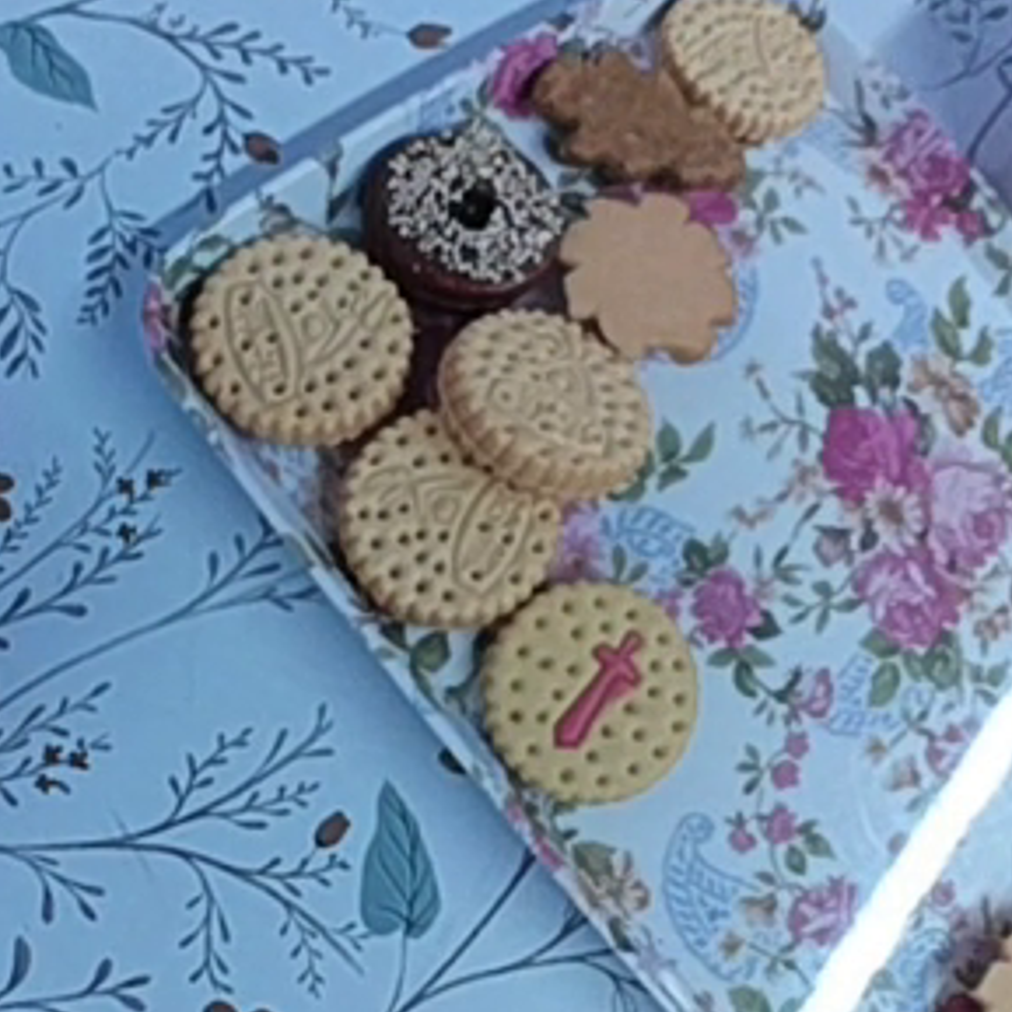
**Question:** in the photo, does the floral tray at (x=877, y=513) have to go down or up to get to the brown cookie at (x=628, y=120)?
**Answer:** up

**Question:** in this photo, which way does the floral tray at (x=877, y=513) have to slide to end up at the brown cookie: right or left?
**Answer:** left

